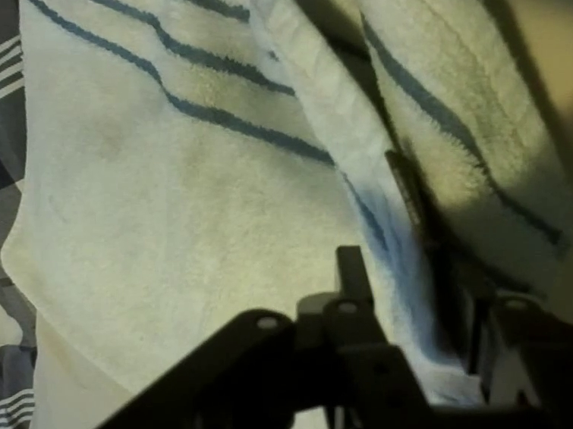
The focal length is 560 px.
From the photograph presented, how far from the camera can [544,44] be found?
0.216m

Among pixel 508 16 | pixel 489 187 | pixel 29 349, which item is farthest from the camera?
pixel 29 349

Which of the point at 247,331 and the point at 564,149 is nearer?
the point at 247,331

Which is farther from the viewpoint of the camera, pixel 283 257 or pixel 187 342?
pixel 187 342

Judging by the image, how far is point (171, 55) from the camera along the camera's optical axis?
0.900 ft

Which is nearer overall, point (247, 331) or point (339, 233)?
point (247, 331)

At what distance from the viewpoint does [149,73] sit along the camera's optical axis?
0.291 meters

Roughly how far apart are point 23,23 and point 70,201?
11.6cm

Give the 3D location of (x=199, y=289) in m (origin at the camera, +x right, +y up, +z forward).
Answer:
(-0.049, -0.043, 0.320)

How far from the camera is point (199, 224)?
0.982ft

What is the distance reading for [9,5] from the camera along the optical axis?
0.417 meters

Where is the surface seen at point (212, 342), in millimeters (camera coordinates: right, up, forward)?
(-15, -26, 113)

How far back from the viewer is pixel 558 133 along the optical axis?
0.755ft

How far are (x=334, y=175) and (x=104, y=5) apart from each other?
16.1 cm

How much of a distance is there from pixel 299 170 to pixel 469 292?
13.0cm

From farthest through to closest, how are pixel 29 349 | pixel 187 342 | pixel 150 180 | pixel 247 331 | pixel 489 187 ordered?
pixel 29 349
pixel 187 342
pixel 150 180
pixel 489 187
pixel 247 331

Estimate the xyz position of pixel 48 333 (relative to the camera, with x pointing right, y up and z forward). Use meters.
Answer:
(-0.197, -0.099, 0.470)

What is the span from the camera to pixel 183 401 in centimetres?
9.5

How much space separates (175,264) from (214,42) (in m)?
0.133

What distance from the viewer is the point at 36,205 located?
1.345 ft

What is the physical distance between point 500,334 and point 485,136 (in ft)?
0.219

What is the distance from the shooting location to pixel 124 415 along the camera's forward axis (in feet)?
0.304

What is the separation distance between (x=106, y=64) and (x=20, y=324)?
1.256ft
